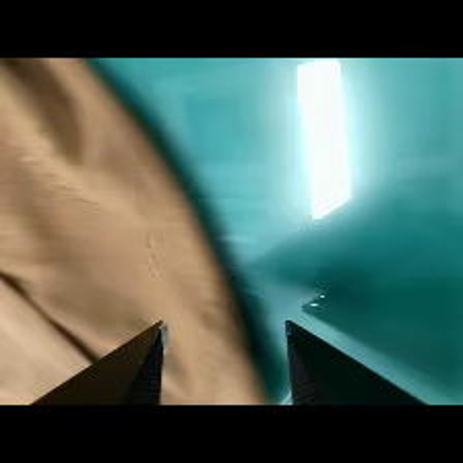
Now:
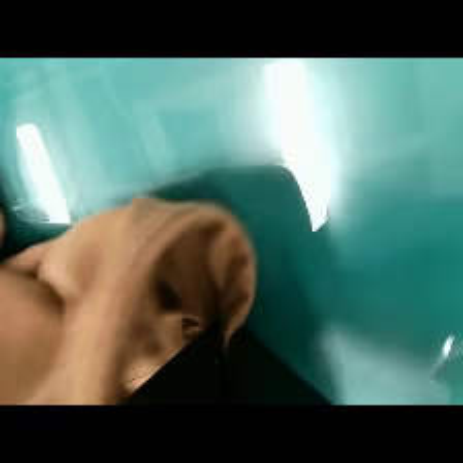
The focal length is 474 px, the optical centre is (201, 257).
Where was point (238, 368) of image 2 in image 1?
on the gripper
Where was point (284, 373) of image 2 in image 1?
on the gripper
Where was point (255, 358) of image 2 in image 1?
on the gripper
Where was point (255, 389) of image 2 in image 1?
on the gripper
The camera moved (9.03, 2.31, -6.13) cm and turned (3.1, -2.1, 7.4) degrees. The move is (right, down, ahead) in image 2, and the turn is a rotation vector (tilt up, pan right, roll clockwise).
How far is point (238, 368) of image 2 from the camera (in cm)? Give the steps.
Same point in image 1: it moves with the camera, so can't triangulate
Depth ~ 12.8 cm
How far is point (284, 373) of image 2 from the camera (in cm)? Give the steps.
Same point in image 1: it moves with the camera, so can't triangulate
Depth ~ 12.1 cm
